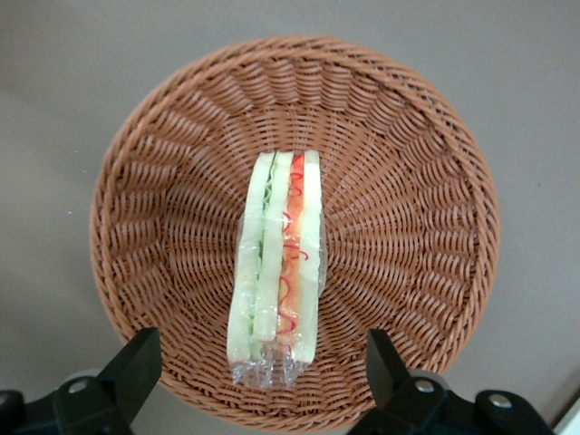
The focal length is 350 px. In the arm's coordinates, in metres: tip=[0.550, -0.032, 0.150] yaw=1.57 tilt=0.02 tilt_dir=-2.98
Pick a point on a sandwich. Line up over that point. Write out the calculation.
Sandwich: at (276, 264)
Where the gripper would land: (269, 313)
Gap right in the picture ≈ 0.003 m
Gap up in the picture ≈ 0.021 m
Picture right, in the arm's axes = (cos(yaw), sin(yaw)) = (cos(1.57), sin(1.57)) = (0.001, 1.000)
Picture up, in the arm's axes = (-sin(yaw), cos(yaw)) = (-1.000, 0.001)
Move = gap right · picture right + gap up · picture up = 0.003 · (0.001, 1.000) + 0.021 · (-1.000, 0.001) = (-0.021, 0.003) m
Goal = tip + move = (0.550, -0.032) + (-0.021, 0.003) = (0.529, -0.029) m
Distance to move = √((-0.021)² + 0.003²) = 0.021 m
Lined up before the move (within 0.02 m)? 0.021 ≥ 0.02, so no
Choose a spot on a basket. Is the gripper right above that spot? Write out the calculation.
Basket: at (411, 227)
Where the gripper would land: (269, 313)
Gap right in the picture ≈ 0.111 m
Gap up in the picture ≈ 0.027 m
Picture right, in the arm's axes = (cos(yaw), sin(yaw)) = (cos(1.57), sin(1.57)) = (0.001, 1.000)
Picture up, in the arm's axes = (-sin(yaw), cos(yaw)) = (-1.000, 0.001)
Move = gap right · picture right + gap up · picture up = 0.111 · (0.001, 1.000) + 0.027 · (-1.000, 0.001) = (-0.027, 0.111) m
Goal = tip + move = (0.550, -0.032) + (-0.027, 0.111) = (0.523, 0.079) m
Distance to move = √((-0.027)² + 0.111²) = 0.114 m
Lined up (within 0.02 m)? 0.114 ≥ 0.02, so no
